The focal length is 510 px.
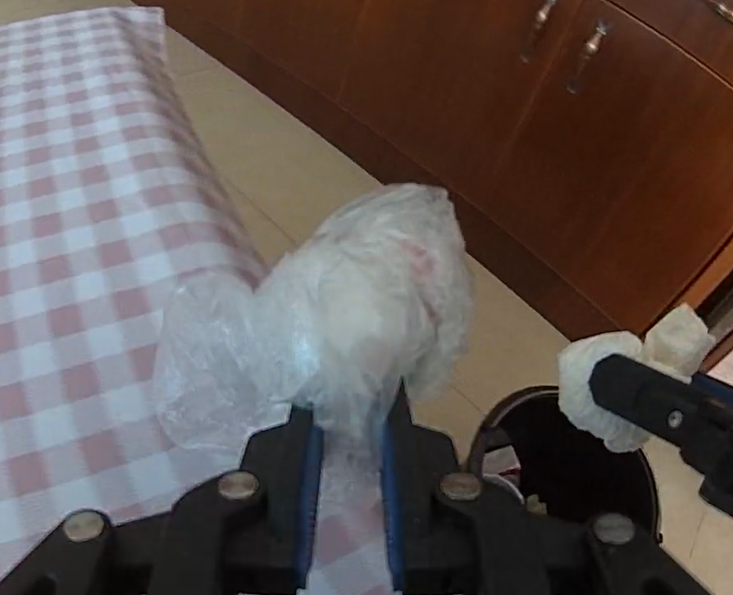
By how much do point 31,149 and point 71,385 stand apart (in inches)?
6.10

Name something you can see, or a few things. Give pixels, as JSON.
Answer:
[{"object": "crumpled clear plastic bag", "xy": [361, 296]}]

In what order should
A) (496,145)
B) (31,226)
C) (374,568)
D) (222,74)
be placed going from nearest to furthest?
(374,568), (31,226), (496,145), (222,74)

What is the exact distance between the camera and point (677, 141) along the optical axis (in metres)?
0.61

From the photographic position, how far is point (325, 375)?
0.10m

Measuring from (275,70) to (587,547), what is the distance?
120.9 cm

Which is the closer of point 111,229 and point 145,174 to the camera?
point 111,229

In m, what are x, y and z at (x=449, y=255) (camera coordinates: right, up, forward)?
(0.022, 0.011, 0.128)

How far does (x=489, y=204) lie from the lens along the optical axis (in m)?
0.90

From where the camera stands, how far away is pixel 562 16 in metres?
0.63

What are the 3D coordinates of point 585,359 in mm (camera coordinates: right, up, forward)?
(77, -23, 165)

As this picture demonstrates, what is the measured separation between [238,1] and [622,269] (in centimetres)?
106.1

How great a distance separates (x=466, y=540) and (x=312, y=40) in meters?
1.09

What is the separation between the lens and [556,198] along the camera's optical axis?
79.7 cm

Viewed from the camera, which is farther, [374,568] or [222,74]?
[222,74]

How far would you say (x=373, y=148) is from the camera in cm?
102.1

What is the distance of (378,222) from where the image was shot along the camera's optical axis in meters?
0.13

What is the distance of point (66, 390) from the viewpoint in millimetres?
159
